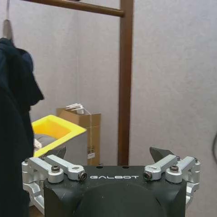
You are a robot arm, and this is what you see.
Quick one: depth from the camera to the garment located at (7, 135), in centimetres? Close to 35.2 cm.
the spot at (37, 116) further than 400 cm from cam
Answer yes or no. no
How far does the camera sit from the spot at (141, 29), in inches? 54.3 in.
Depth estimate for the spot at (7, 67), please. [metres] Roughly 0.381 m.
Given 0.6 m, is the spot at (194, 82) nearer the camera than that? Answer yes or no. no
